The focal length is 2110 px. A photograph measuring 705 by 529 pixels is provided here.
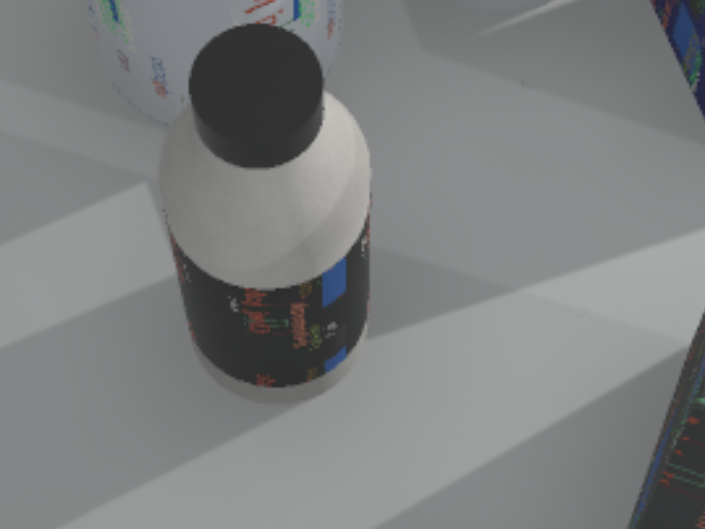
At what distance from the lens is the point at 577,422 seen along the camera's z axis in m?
0.59

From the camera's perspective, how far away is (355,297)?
1.810 feet

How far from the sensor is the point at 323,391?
59.4 centimetres

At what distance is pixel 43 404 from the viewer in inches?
23.40
